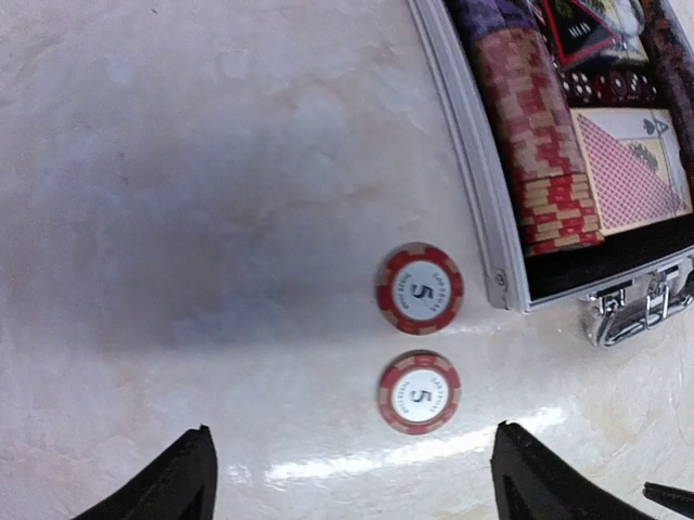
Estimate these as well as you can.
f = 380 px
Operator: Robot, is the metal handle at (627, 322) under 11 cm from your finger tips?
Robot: no
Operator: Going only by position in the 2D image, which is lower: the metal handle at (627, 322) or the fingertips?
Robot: the fingertips
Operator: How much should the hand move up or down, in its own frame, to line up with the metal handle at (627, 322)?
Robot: 2.1 cm down
